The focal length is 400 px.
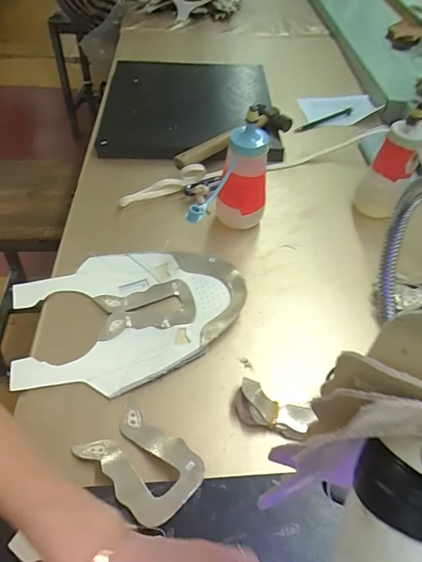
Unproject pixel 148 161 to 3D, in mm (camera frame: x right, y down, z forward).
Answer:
(-98, -189, 632)

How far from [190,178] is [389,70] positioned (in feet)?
2.177

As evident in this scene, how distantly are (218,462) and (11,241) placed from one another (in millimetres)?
646

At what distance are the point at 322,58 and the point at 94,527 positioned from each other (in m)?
0.948

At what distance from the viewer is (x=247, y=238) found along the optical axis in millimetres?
534

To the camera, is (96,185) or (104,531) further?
(96,185)

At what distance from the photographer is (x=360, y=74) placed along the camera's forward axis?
0.842 m

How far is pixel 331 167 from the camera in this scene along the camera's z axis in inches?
25.24

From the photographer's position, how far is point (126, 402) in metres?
0.386

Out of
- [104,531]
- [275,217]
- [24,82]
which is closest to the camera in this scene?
[104,531]

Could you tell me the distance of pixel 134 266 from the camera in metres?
0.486

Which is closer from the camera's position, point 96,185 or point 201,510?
point 201,510

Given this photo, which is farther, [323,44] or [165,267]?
[323,44]

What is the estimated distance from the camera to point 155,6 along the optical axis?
3.514 ft

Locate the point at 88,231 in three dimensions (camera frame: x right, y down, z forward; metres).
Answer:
(-0.163, -0.065, 0.531)

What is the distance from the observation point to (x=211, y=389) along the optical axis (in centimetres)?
39.8

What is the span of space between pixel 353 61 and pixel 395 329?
36.21 inches

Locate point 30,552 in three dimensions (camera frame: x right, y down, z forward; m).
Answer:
(-0.129, 0.194, 0.286)

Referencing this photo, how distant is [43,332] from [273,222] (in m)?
0.326

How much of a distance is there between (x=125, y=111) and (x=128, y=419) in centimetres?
50.3

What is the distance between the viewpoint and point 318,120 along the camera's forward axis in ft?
2.411

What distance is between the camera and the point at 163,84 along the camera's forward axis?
72.1 cm

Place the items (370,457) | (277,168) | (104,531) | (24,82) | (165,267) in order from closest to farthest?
(370,457) < (104,531) < (165,267) < (277,168) < (24,82)
